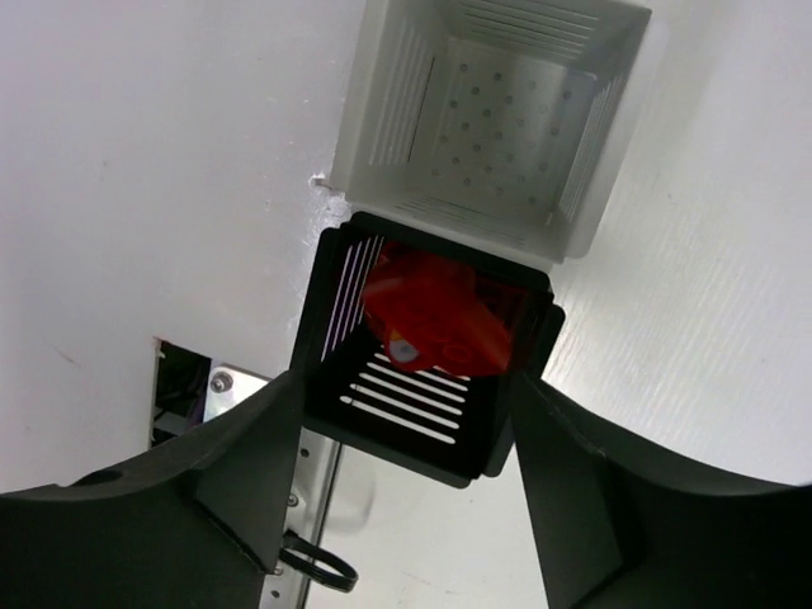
The red brick at pixel (438, 311) lies ahead of the gripper tips, along the gripper axis, by 0.05 metres.
